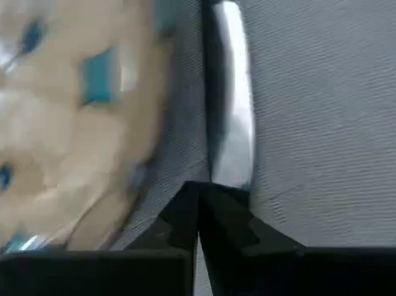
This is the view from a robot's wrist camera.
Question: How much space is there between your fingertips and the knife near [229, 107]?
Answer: Approximately 0.04 m.

